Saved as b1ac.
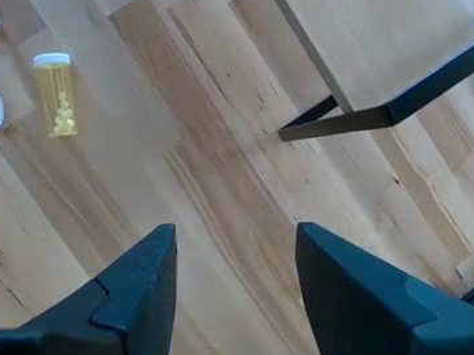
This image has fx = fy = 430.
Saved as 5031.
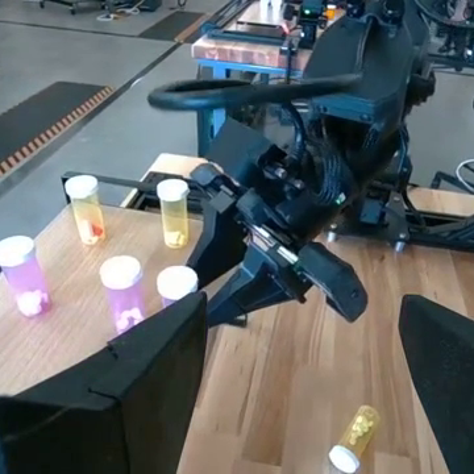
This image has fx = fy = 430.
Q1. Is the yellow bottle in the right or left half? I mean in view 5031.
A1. Right

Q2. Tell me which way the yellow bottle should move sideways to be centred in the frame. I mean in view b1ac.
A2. Right

